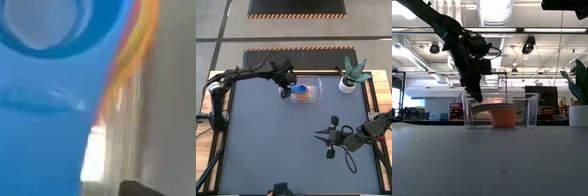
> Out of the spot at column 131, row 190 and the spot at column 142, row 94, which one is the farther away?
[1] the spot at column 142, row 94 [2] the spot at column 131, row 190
[1]
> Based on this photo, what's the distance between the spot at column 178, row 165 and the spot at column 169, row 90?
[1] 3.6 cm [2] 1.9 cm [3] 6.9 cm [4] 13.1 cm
[1]
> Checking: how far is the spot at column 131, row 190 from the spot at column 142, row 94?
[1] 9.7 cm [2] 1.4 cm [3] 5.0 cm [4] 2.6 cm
[1]
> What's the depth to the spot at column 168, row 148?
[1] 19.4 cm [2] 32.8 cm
[1]
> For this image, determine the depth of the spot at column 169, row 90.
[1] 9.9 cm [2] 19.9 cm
[2]
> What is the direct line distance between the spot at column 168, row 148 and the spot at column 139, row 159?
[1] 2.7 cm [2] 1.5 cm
[2]
